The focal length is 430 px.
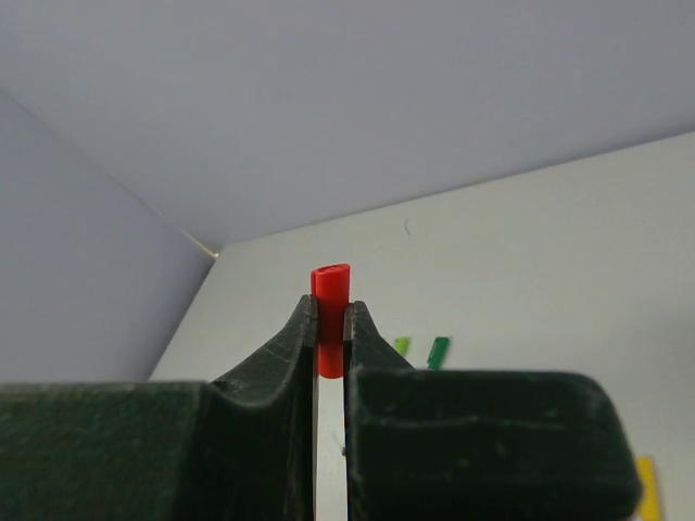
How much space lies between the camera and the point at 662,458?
310mm

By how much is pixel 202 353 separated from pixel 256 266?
0.18m

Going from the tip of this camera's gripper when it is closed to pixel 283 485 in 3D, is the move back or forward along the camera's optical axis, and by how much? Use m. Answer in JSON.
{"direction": "back", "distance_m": 0.078}

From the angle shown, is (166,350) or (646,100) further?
(166,350)

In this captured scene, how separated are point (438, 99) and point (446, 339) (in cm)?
28.7

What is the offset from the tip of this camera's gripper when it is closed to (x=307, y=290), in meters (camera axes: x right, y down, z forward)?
(-0.073, 0.035, 0.529)

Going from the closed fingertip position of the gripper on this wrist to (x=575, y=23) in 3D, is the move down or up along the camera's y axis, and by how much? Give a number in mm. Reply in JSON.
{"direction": "up", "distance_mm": 246}

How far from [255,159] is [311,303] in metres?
0.60

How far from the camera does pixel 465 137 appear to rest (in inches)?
21.88

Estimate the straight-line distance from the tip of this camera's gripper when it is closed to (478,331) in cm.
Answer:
34.9

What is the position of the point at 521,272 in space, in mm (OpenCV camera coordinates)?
(187, 18, 480)

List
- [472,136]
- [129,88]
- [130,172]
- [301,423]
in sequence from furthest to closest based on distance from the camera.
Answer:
[130,172], [129,88], [472,136], [301,423]

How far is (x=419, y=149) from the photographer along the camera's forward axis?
23.22 inches

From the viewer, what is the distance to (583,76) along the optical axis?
0.45 meters

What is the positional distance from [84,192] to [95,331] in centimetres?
25.6

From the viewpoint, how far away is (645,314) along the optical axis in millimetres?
380

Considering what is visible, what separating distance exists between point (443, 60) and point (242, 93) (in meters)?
0.28

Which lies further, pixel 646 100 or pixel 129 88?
pixel 129 88

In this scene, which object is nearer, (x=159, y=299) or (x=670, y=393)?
(x=670, y=393)

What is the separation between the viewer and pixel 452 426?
0.03m

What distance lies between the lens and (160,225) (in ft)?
2.93

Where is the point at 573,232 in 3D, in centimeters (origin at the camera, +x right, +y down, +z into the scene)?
(24.4, -2.7, 47.5)

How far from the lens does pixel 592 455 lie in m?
0.03

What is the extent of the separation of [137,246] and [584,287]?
790 millimetres

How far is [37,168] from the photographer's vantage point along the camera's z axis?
725 millimetres

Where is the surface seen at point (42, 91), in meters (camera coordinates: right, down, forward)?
(-0.505, -0.267, 0.681)

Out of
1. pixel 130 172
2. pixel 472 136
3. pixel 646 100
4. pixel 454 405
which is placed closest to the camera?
pixel 454 405
